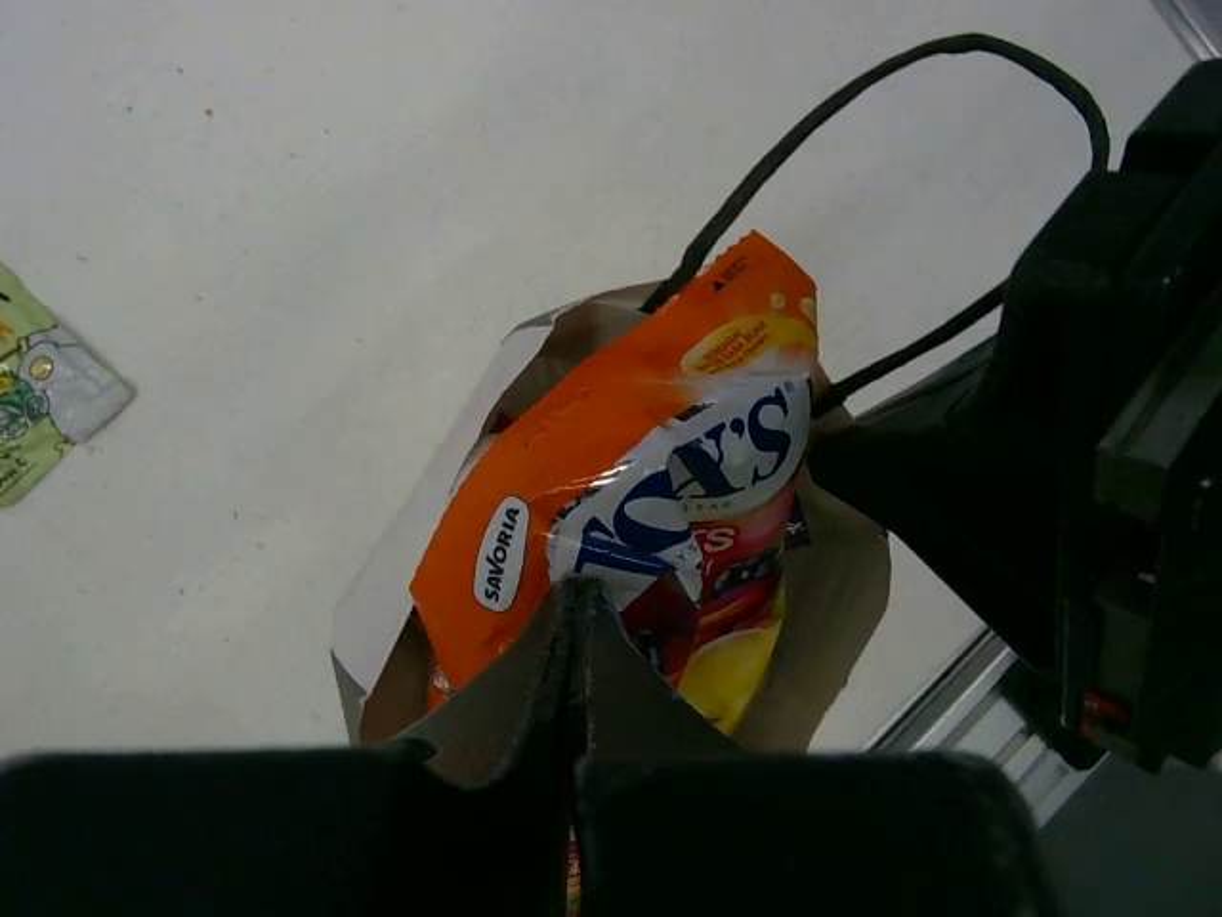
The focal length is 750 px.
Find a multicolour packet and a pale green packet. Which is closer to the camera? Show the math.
Multicolour packet: at (642, 478), depth ≈ 15.0 cm
Pale green packet: at (62, 396), depth ≈ 33.8 cm
Compare the depths: 15.0 < 33.8
Closer: multicolour packet
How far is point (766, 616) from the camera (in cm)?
18.4
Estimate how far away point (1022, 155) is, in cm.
40.7
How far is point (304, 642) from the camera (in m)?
0.361
